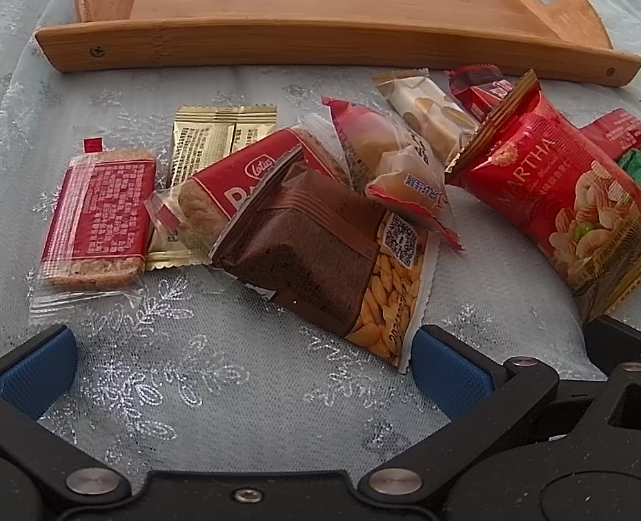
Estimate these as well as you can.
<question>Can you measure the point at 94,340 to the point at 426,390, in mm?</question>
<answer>Somewhere around 95 mm.</answer>
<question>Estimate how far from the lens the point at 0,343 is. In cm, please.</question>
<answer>The point at 0,343 sits about 13.1 cm away.</answer>
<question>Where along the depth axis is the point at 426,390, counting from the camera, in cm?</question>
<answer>About 13.6 cm from the camera.</answer>
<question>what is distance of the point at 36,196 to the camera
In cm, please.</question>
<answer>It's 16.9 cm away.</answer>
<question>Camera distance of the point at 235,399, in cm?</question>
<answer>About 13.6 cm.</answer>
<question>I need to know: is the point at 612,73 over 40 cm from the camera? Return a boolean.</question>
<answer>false</answer>
